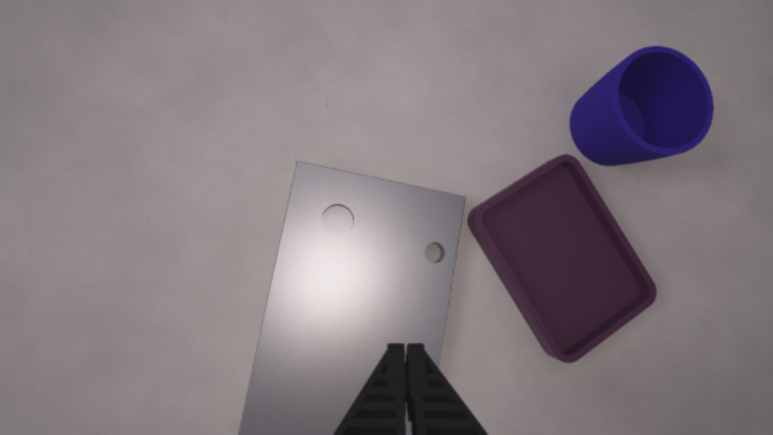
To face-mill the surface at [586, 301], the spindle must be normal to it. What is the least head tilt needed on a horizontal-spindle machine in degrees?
90
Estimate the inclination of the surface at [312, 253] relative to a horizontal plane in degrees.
0
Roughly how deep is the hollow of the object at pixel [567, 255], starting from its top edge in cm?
0.8
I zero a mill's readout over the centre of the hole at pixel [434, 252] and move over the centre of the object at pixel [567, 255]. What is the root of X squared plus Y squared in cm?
7.5
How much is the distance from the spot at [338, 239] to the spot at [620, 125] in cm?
15.2
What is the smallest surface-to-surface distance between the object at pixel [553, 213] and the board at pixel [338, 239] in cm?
0.6
